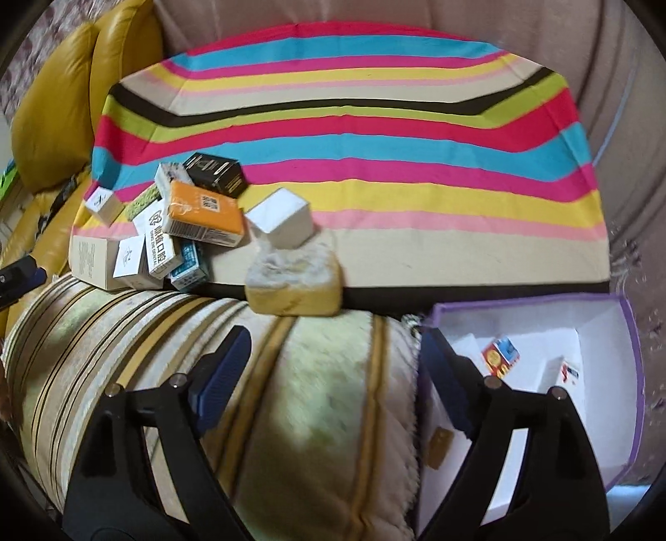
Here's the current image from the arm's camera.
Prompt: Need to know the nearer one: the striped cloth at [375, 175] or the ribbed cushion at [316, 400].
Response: The ribbed cushion, I think.

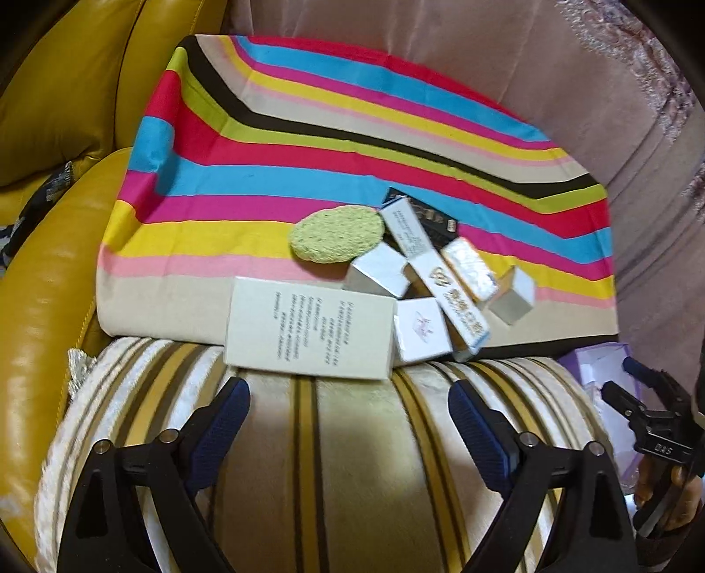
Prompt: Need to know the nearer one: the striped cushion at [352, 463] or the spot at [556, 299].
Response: The striped cushion at [352, 463], I think.

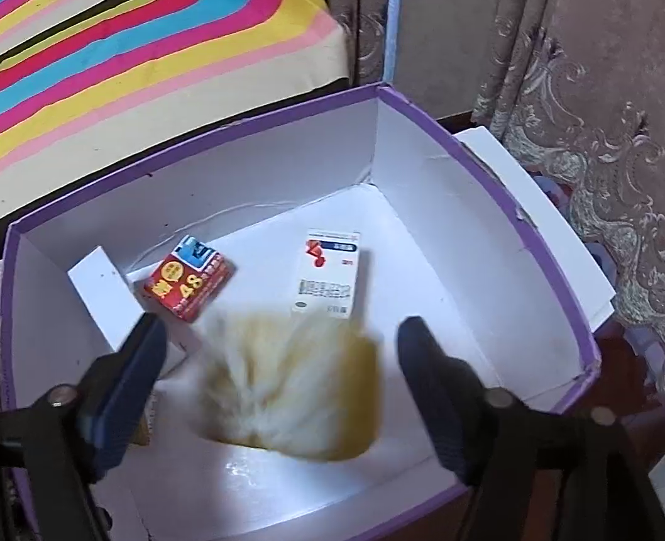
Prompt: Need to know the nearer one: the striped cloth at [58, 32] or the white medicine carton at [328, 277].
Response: The white medicine carton, I think.

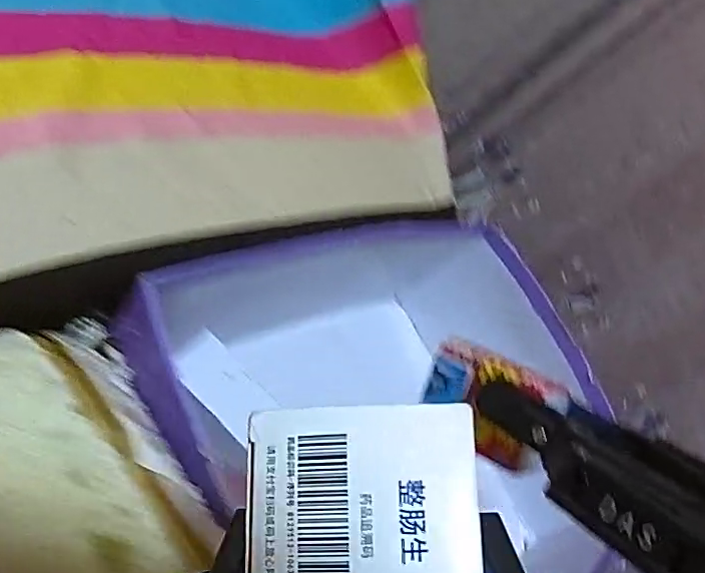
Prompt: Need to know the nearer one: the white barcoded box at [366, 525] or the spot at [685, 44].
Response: The white barcoded box at [366, 525], I think.

